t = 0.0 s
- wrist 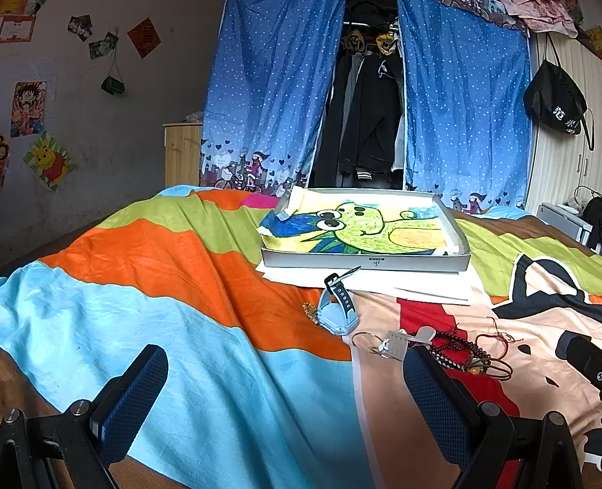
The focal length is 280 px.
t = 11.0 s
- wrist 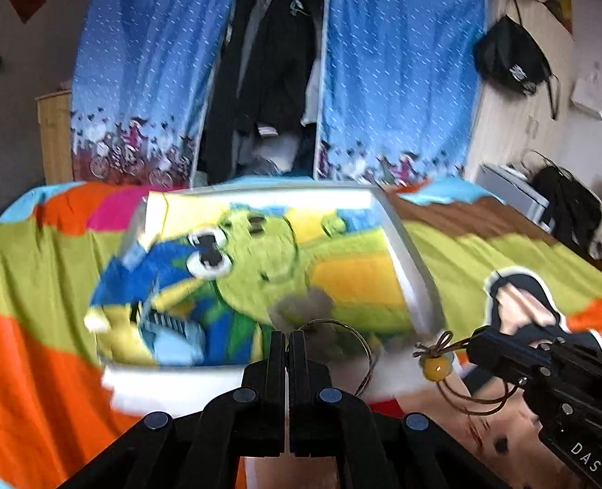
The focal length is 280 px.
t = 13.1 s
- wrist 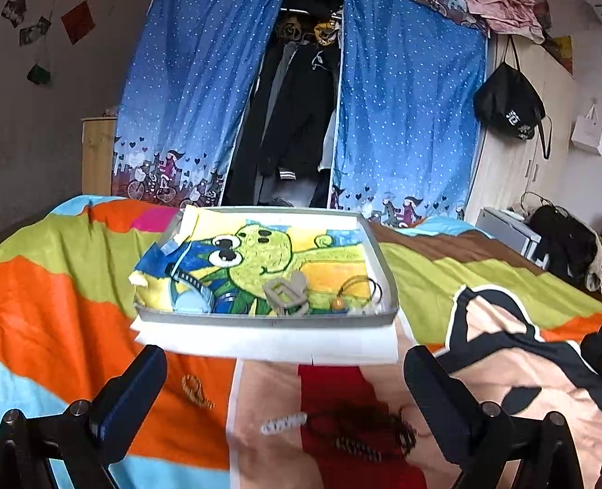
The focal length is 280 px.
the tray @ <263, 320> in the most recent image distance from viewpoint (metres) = 0.32
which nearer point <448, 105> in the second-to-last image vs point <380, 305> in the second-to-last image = point <380, 305> in the second-to-last image
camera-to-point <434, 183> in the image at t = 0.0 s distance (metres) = 1.15
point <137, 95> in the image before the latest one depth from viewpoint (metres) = 0.80
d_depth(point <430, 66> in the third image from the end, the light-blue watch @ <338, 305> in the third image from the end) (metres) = 0.60
